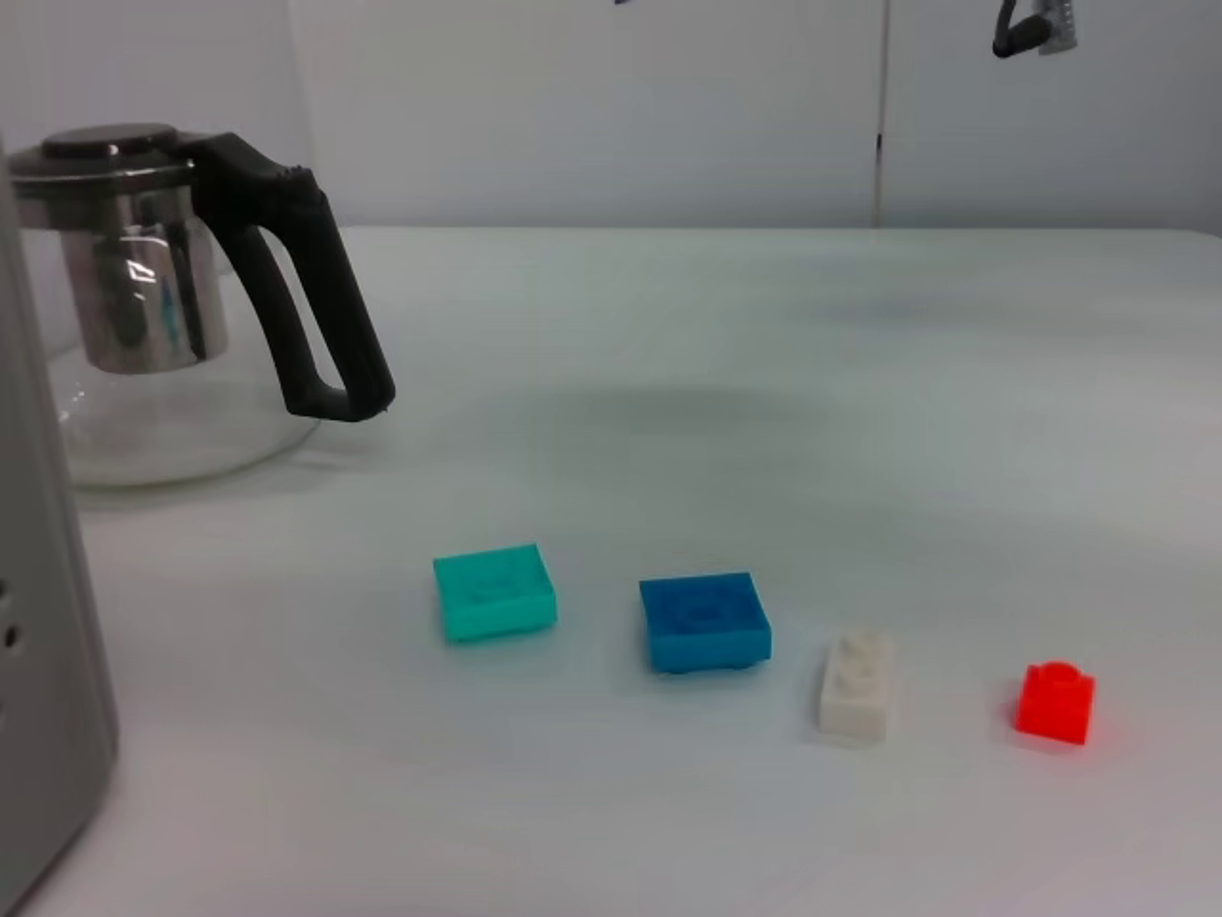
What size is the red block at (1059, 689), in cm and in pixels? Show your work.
Actual span ≈ 1.8 cm
Endpoints: (1048, 738), (1065, 663)
Span in pixels = √((1065 − 1048)² + (738 − 663)²) = 77 px
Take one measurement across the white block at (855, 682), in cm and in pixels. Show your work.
Actual span ≈ 1.5 cm
Endpoints: (826, 677), (890, 688)
Span in pixels = √((890 − 826)² + (688 − 677)²) = 65 px
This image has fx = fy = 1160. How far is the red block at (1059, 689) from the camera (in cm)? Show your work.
Distance = focal length × actual span ÷ span in pixels = 1160 × 1.8 ÷ 77 = 27.1 cm
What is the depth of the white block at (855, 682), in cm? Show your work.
Distance = focal length × actual span ÷ span in pixels = 1160 × 1.5 ÷ 65 = 26.8 cm
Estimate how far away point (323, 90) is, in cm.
80.8
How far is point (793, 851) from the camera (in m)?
0.248
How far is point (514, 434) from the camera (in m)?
0.467
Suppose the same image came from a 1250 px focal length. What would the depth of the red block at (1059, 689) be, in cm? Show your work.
Distance = focal length × actual span ÷ span in pixels = 1250 × 1.8 ÷ 77 = 29.2 cm
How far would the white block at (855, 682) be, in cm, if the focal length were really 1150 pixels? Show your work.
Distance = focal length × actual span ÷ span in pixels = 1150 × 1.5 ÷ 65 = 26.5 cm
